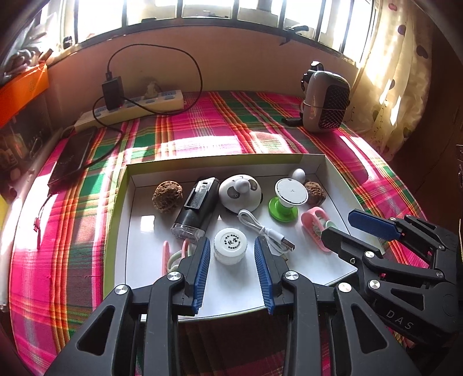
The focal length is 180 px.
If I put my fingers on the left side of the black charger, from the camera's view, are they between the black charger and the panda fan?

No

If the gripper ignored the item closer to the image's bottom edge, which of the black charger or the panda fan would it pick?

The black charger

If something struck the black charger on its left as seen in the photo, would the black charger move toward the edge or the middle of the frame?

The middle

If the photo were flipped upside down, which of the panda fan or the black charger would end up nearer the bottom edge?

The black charger

